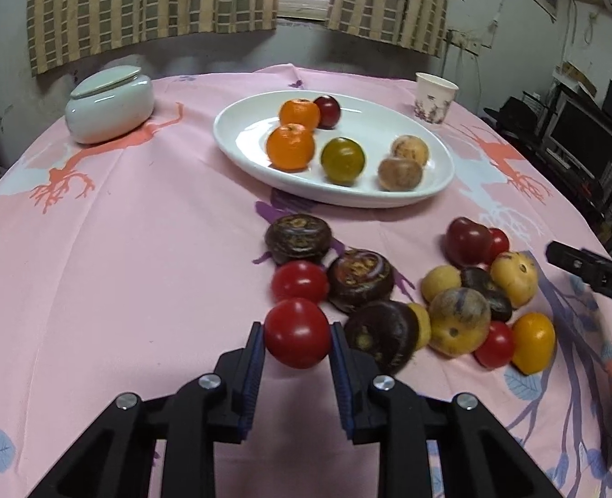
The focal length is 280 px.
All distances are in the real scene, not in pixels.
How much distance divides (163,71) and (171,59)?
52mm

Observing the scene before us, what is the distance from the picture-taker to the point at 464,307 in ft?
0.420

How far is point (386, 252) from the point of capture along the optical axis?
0.197m

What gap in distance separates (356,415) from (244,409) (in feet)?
0.107

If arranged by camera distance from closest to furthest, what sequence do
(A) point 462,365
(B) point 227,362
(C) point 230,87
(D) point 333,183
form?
1. (B) point 227,362
2. (A) point 462,365
3. (D) point 333,183
4. (C) point 230,87

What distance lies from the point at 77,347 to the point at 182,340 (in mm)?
71

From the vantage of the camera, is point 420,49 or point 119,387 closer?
point 119,387

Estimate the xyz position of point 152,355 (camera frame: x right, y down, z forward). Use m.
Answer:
(-0.082, 0.057, 0.126)

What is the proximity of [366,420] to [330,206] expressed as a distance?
0.579 feet

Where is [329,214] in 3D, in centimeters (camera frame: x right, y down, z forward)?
(1.8, -2.7, 21.6)

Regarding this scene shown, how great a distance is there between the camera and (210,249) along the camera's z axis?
18.0cm

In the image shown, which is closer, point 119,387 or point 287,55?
point 119,387

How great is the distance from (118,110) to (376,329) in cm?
36.9

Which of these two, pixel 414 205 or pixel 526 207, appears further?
pixel 526 207

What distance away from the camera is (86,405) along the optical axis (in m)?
0.096

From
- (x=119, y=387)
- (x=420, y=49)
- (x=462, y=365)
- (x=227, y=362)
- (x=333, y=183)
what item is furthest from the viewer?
(x=420, y=49)

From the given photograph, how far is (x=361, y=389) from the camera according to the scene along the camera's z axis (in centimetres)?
7.8

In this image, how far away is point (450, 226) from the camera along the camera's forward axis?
200mm

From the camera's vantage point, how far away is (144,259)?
0.167 metres

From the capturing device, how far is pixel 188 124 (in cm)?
31.0

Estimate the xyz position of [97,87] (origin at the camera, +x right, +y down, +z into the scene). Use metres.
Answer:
(-0.256, -0.206, 0.230)

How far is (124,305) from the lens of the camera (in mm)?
142
